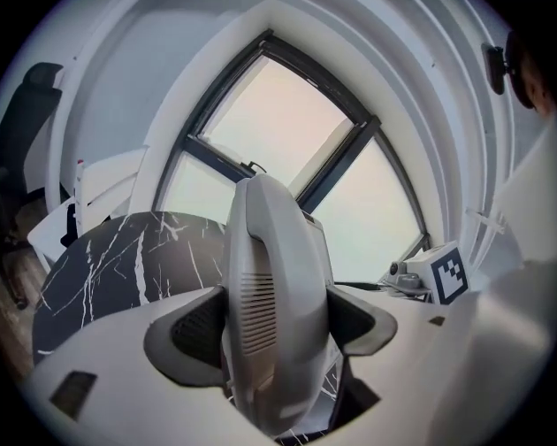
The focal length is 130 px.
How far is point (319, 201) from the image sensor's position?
0.850m

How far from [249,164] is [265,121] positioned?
290mm

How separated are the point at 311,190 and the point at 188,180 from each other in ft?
2.729

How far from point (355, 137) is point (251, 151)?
0.686 meters

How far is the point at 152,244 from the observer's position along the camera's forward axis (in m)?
0.271

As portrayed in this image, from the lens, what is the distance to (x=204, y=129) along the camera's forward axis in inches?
26.39

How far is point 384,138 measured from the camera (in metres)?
0.739

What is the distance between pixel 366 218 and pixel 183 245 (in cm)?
129.9

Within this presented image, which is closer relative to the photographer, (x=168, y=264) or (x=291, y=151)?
(x=168, y=264)

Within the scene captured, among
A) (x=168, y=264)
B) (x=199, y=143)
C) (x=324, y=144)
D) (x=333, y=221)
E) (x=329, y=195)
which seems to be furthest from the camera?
(x=333, y=221)

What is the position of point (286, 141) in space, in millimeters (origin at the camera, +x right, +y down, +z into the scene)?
(49, -524, 775)

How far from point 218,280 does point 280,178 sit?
2.404 ft

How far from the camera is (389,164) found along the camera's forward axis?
88.3 cm

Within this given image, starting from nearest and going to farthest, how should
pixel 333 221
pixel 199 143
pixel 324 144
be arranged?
pixel 199 143 → pixel 324 144 → pixel 333 221

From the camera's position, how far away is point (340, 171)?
78.0 centimetres

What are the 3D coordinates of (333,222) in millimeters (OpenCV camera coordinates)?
(453, -3, 1050)

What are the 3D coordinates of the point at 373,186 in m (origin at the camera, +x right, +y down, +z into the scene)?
(0.788, -0.303, 0.955)

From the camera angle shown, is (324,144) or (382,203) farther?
(382,203)

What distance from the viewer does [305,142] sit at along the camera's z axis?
784 millimetres

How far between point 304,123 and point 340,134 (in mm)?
263

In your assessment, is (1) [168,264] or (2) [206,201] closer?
(1) [168,264]

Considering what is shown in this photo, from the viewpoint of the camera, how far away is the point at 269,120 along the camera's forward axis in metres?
0.711

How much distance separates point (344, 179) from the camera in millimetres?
908
